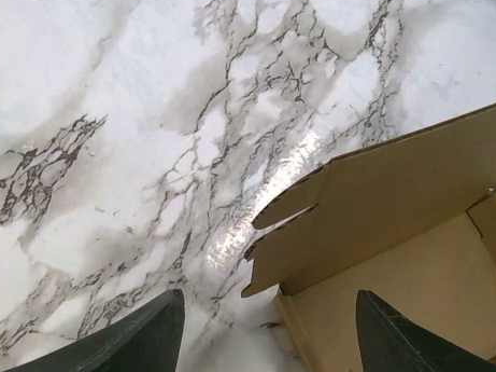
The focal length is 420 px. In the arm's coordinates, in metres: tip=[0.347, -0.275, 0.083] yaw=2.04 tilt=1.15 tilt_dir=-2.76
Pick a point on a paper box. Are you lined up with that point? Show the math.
Paper box: at (467, 270)
Spot straight below the gripper: (248, 319)
Error right in the image: about 0.124 m
Error up in the image: about 0.030 m
Image right, in the arm's axes = (cos(yaw), sin(yaw)) = (cos(2.04), sin(2.04)) = (-0.452, 0.892)
Image up, in the arm's axes = (-sin(yaw), cos(yaw)) = (-0.892, -0.452)
Move = error right * image right + error up * image up = 0.124 * (-0.452, 0.892) + 0.030 * (-0.892, -0.452) = (-0.083, 0.097) m
Target = tip + move = (0.347, -0.275) + (-0.083, 0.097) = (0.264, -0.178) m
Length of the move = sqrt((-0.083)^2 + 0.097^2) = 0.128 m
Lined up (within 0.02 m)? 0.128 >= 0.02, so no
